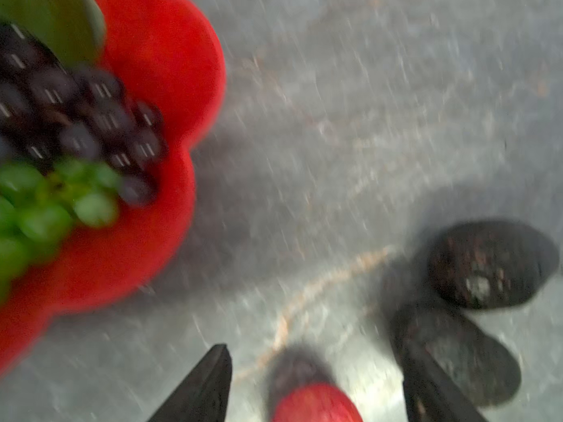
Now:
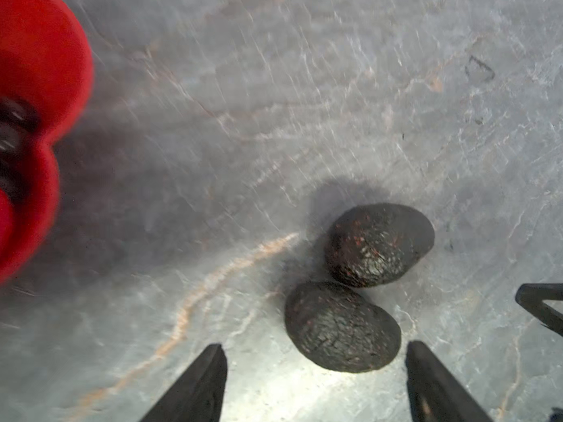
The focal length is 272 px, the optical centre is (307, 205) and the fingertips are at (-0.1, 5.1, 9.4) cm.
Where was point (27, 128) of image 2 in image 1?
[160, 133]
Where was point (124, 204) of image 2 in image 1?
[231, 209]
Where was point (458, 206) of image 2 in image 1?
out of view
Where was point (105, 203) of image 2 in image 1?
[215, 208]
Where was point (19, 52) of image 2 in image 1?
[157, 62]
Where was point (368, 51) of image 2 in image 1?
[466, 55]
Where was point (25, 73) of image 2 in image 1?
[161, 82]
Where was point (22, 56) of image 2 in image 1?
[159, 66]
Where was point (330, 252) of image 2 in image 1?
[440, 270]
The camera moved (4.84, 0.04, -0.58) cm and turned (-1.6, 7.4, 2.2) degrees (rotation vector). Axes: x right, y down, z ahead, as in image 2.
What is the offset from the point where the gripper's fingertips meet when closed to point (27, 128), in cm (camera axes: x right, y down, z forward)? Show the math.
Same point in image 1: (160, 133)
Lens distortion: small
Without the rotation = (160, 133) rotated by (1.6, -7.4, -2.2) degrees = (106, 125)
Parallax in x = 106 - 27 = 79 px
Pixels from centre = 106 - 307 = -201 px
Depth = (focal length * move right - pixels from centre * move ahead) / parallax = (272 * 4.84 - (-201) * (-0.58)) / 79 = (1316.48 - 116.58) / 79 = 1199.9 / 79 = 15.2 cm
Right of the camera ≈ -15.7 cm
Down from the camera ≈ -4.1 cm
From the fingertips = (right, down, depth) - fingertips = (-15.7, -4.1, 15.2) - (-0.1, 5.1, 9.4) = (-15.6, -9.2, 5.8) cm
Between the fingers? no
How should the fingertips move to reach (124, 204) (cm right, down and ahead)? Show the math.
Same point in image 1: (231, 209)
Lens distortion: small
Without the rotation = (231, 209) rotated by (1.6, -7.4, -2.2) degrees = (192, 205)
Parallax in x = 192 - 124 = 68 px
Pixels from centre = 192 - 307 = -115 px
Depth = (focal length * move right - pixels from centre * move ahead) / parallax = (272 * 4.84 - (-115) * (-0.58)) / 68 = (1316.48 - 66.7) / 68 = 1249.78 / 68 = 18.4 cm
Right of the camera = (x - centre x) * depth / focal length = (124 - 307) * 18.4 / 272 = -12.4 cm
Down from the camera = (y - centre y) * depth / focal length = (204 - 205) * 18.4 / 272 = -0.1 cm
From the fingertips = (right, down, depth) - fingertips = (-12.4, -0.1, 18.4) - (-0.1, 5.1, 9.4) = (-12.3, -5.2, 9.0) cm
Between the fingers? no
